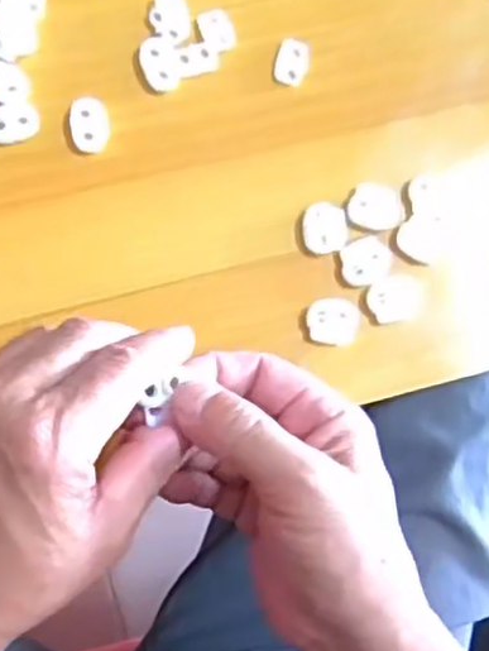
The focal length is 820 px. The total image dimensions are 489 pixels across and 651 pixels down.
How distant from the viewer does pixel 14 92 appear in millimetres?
375

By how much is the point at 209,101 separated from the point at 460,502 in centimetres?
22.8

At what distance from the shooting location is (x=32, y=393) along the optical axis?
0.898 feet

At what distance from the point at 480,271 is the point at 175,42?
0.17 metres

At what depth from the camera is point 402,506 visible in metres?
0.42

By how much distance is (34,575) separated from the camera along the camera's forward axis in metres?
0.26

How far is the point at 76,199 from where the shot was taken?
1.241 feet

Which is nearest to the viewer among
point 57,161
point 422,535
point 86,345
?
point 86,345

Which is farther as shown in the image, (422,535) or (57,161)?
(422,535)

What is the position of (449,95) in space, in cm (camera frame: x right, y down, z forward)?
(9.1, -10.1, 41.4)

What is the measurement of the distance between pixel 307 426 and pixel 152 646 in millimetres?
224

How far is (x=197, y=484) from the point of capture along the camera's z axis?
35.1 centimetres

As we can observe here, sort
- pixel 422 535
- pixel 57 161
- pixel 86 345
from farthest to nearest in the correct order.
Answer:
pixel 422 535 → pixel 57 161 → pixel 86 345

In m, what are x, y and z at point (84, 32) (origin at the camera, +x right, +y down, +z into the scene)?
(-0.073, -0.128, 0.390)

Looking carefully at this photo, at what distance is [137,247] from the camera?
0.39 meters

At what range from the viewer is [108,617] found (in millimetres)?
801

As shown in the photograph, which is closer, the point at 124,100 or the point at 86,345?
the point at 86,345

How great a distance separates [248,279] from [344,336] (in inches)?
2.04

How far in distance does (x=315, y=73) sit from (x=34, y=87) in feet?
0.42

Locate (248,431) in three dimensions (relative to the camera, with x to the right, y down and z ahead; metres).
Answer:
(0.001, 0.038, 0.294)

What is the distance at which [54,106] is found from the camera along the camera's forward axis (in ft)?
1.24

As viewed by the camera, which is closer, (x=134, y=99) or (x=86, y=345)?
(x=86, y=345)

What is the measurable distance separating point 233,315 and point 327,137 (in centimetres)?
9.0
